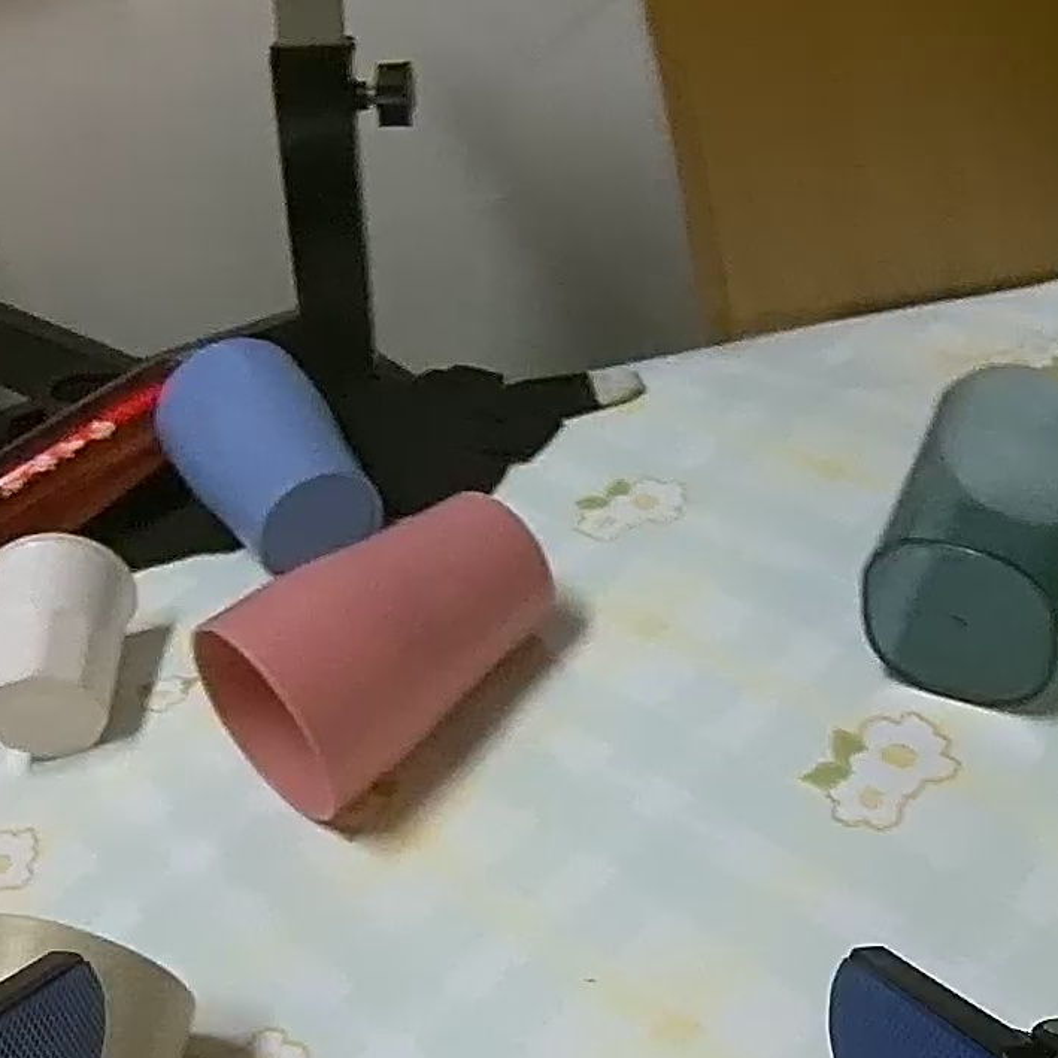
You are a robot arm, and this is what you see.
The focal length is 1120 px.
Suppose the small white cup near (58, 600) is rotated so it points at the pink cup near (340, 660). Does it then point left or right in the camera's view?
right
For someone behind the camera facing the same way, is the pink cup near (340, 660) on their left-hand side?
yes
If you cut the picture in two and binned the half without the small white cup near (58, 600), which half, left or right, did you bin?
right
